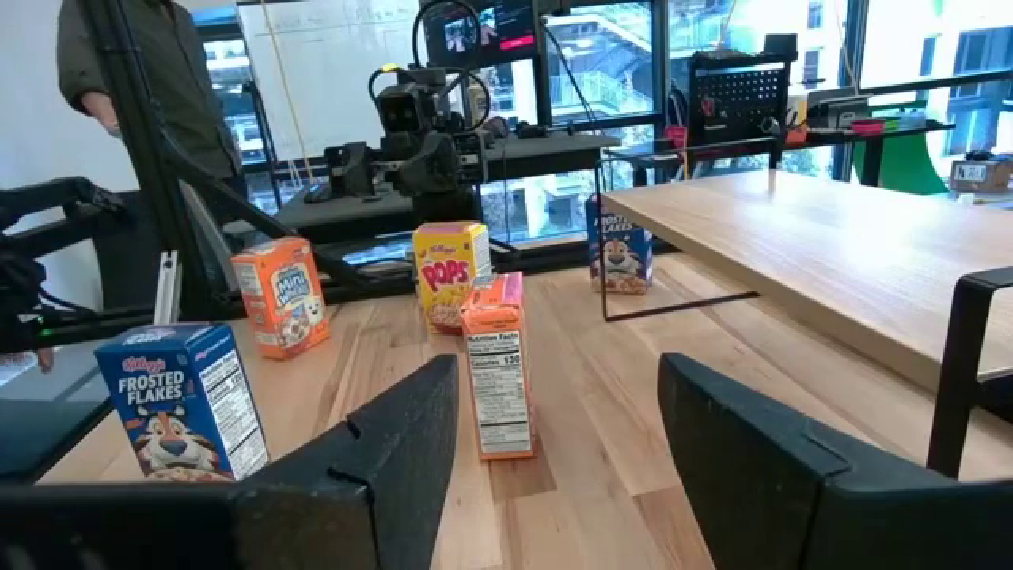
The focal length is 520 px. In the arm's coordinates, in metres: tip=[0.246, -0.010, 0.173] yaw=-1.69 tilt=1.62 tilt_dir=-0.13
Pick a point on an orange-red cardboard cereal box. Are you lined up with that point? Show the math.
Orange-red cardboard cereal box: at (494, 303)
Going straight down, the gripper lands: below the picture
Gap right in the picture ≈ -0.030 m
Gap up in the picture ≈ 0.228 m
Picture right, in the arm's axes = (cos(yaw), sin(yaw)) = (cos(-1.69), sin(-1.69)) = (-0.119, -0.993)
Picture up, in the arm's axes = (-sin(yaw), cos(yaw)) = (0.993, -0.119)
Move = gap right · picture right + gap up · picture up = -0.030 · (-0.119, -0.993) + 0.228 · (0.993, -0.119) = (0.230, 0.003) m
Goal = tip + move = (0.246, -0.010) + (0.230, 0.003) = (0.476, -0.007) m
Distance to move = √(0.230² + 0.003²) = 0.230 m
Lined up (within 0.02 m)? 0.230 ≥ 0.02, so no
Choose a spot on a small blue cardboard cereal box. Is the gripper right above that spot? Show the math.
Small blue cardboard cereal box: at (170, 364)
Going straight down, the gripper lands: below the picture
Gap right in the picture ≈ -0.246 m
Gap up in the picture ≈ 0.205 m
Picture right, in the arm's axes = (cos(yaw), sin(yaw)) = (cos(-1.69), sin(-1.69)) = (-0.119, -0.993)
Picture up, in the arm's axes = (-sin(yaw), cos(yaw)) = (0.993, -0.119)
Move = gap right · picture right + gap up · picture up = -0.246 · (-0.119, -0.993) + 0.205 · (0.993, -0.119) = (0.233, 0.220) m
Goal = tip + move = (0.246, -0.010) + (0.233, 0.220) = (0.479, 0.210) m
Distance to move = √(0.233² + 0.220²) = 0.320 m
Lined up (within 0.02 m)? 0.320 ≥ 0.02, so no
